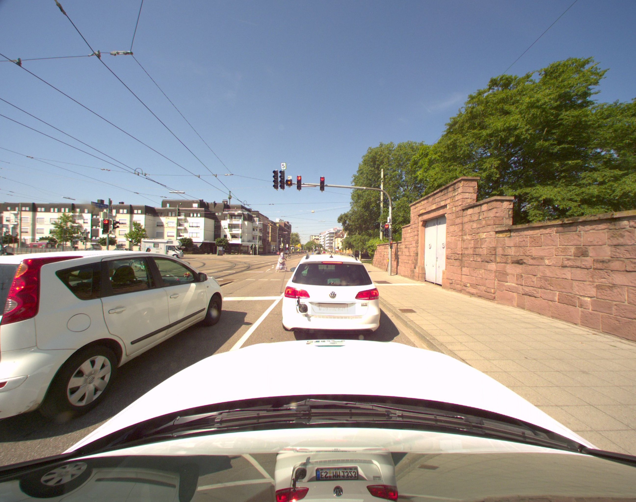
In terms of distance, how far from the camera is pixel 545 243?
16.5 ft

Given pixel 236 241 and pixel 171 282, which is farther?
pixel 236 241

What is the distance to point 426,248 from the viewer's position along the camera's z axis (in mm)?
11407

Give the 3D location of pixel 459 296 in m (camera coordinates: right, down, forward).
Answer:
(4.25, 1.43, 7.39)

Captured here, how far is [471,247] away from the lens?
7438 mm

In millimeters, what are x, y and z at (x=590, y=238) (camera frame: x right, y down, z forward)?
(4696, -194, 4173)

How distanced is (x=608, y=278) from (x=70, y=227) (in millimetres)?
81147

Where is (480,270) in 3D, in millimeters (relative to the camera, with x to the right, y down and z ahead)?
(4637, 616, 6964)

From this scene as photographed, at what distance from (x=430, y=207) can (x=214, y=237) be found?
7110 cm

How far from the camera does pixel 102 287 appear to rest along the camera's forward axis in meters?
2.54

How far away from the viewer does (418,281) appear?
1127 centimetres

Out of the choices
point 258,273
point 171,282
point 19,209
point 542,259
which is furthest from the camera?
point 19,209

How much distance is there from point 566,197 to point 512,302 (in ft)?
29.6

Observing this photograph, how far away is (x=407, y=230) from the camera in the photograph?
43.8 feet

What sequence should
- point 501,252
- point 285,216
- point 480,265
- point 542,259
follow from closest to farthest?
point 542,259, point 501,252, point 480,265, point 285,216

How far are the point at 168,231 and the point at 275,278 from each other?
65431 millimetres

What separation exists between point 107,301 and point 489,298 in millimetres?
8068

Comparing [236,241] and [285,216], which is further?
[236,241]

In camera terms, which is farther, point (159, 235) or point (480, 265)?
point (159, 235)

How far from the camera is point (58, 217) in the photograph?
61431mm

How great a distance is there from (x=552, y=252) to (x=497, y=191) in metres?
9.00

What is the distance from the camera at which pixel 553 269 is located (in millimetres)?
4841

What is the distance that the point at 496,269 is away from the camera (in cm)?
643
